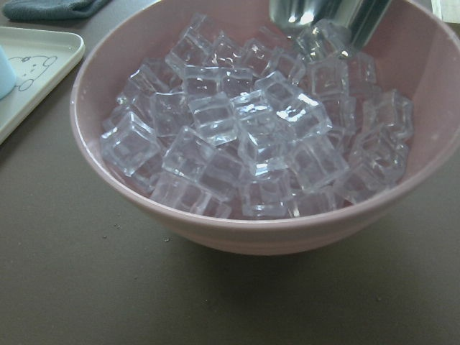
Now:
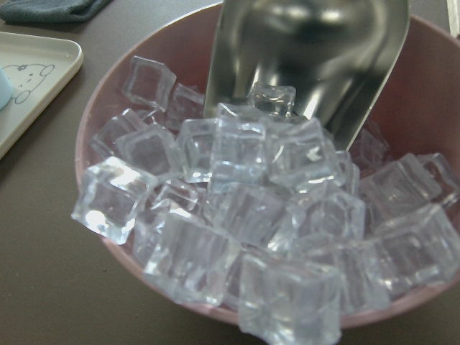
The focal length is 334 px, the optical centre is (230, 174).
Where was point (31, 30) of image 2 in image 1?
[35, 26]
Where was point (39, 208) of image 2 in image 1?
[41, 183]
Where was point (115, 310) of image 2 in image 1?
[114, 273]
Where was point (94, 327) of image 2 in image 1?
[93, 289]
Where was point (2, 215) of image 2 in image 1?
[5, 190]
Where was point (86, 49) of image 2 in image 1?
[88, 42]
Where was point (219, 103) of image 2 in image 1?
moved
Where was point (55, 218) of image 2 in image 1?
[57, 192]
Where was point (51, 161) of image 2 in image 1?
[53, 141]
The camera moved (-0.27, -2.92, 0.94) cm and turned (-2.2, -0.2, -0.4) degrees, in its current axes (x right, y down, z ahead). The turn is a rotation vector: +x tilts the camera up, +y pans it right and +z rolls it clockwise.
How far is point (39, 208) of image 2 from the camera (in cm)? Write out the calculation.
In image 1: (41, 183)
Lens distortion: small
Without the rotation = (41, 183) rotated by (2.2, 0.2, 0.4) degrees = (43, 169)
Disparity in y = 169 - 208 = -39 px
Pixels from centre = 169 - 174 = -5 px
Depth = (focal length * move down - pixels from centre * move ahead) / disparity = (334 * (-2.92) - (-5) * 0.94) / (-39) = (-975.28 - (-4.7)) / (-39) = -970.58 / (-39) = 24.9 cm
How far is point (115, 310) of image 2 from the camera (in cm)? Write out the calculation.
In image 1: (114, 273)
Lens distortion: small
Without the rotation = (114, 273) rotated by (2.2, 0.2, 0.4) degrees = (116, 258)
Disparity in y = 258 - 310 = -52 px
Pixels from centre = 258 - 174 = 84 px
Depth = (focal length * move down - pixels from centre * move ahead) / disparity = (334 * (-2.92) - 84 * 0.94) / (-52) = (-975.28 - 78.96) / (-52) = -1054.24 / (-52) = 20.3 cm
